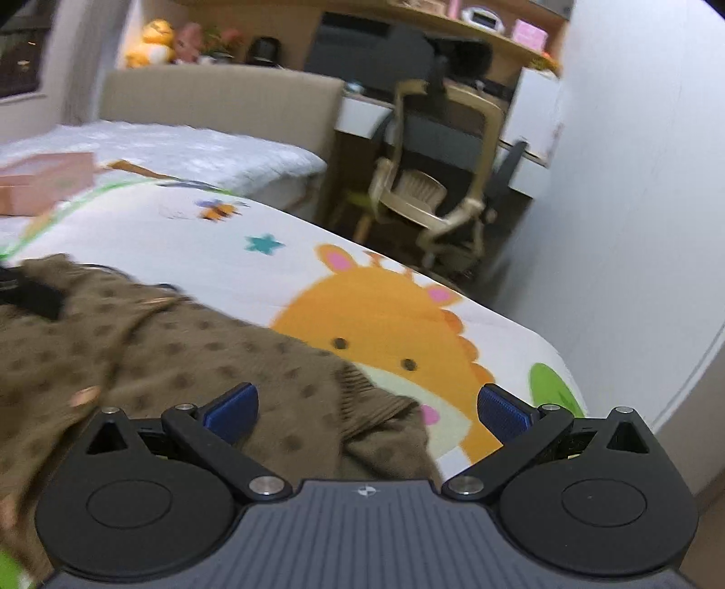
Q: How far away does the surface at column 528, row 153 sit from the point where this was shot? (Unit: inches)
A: roughly 52 inches
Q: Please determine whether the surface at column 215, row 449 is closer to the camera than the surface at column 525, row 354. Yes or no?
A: yes
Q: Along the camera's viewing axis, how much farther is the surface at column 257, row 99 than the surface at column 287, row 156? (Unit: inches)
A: roughly 7 inches
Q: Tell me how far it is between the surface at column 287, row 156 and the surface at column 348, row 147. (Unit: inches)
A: roughly 22 inches
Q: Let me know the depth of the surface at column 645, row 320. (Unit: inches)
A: roughly 22 inches
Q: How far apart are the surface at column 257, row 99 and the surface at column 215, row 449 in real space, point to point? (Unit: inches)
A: roughly 60 inches
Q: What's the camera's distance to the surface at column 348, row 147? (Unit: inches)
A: roughly 58 inches
